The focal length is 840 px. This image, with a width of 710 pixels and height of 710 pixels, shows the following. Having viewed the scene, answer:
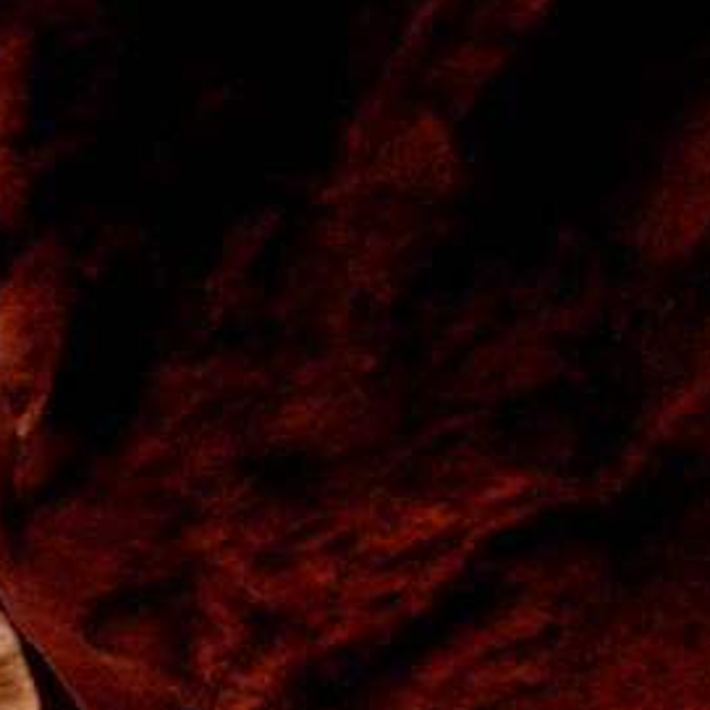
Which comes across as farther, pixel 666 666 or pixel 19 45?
pixel 19 45

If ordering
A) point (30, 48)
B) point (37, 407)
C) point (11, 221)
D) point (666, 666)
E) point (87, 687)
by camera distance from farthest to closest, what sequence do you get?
point (87, 687)
point (37, 407)
point (11, 221)
point (30, 48)
point (666, 666)

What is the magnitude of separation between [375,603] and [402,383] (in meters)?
0.98

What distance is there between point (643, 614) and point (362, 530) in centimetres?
122

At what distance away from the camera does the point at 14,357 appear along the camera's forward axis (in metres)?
5.02

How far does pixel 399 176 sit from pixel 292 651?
2.15 m

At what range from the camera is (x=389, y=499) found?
3542 millimetres

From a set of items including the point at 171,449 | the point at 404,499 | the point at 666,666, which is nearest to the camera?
the point at 666,666

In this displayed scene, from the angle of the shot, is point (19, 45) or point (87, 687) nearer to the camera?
point (19, 45)

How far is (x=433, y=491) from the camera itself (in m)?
3.33

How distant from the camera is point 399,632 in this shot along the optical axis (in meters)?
3.42

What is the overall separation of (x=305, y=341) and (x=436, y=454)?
1140 millimetres

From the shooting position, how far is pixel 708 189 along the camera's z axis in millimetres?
2625

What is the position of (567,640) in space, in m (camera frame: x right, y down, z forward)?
(0.81, 1.10, 3.13)

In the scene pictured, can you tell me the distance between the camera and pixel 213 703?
176 inches

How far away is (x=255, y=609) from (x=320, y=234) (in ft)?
5.87

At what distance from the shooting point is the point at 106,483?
487 centimetres

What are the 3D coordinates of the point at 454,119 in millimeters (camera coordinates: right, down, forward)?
(366, -865, 3323)

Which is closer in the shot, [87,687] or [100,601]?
[100,601]

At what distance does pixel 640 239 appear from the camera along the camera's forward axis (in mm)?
2952

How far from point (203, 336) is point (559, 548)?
2.34 m

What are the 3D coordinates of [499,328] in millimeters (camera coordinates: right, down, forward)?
(568, -84, 3420)

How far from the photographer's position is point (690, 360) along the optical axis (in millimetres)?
2478
